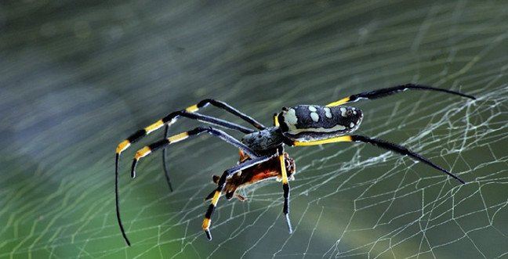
Not the pixel distance, the real one: how far is point (x=284, y=162) from the spider near (x=272, y=143)?
Answer:
approximately 0.006m
Not the pixel distance, the real one: how far is point (x=354, y=222) from point (x=481, y=220)?
Answer:
approximately 0.038m
What's the depth of the spider near (x=272, y=143) in this frame?
Answer:
approximately 0.230m
What's the distance to point (x=354, y=222) from the camera position?
Answer:
approximately 0.252m
How far off is point (x=481, y=220) from whoever took this picture?
Answer:
approximately 0.232m
